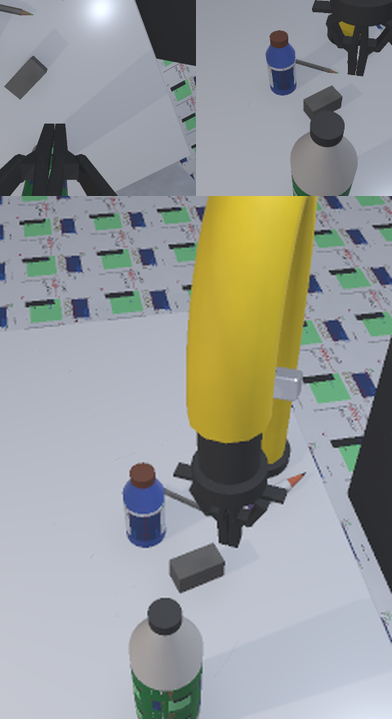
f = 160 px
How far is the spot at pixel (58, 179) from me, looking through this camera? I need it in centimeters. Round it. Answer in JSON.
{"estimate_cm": 9}
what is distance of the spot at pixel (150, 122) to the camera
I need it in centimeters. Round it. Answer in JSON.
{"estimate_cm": 35}
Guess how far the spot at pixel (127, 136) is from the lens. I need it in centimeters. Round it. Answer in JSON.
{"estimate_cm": 35}
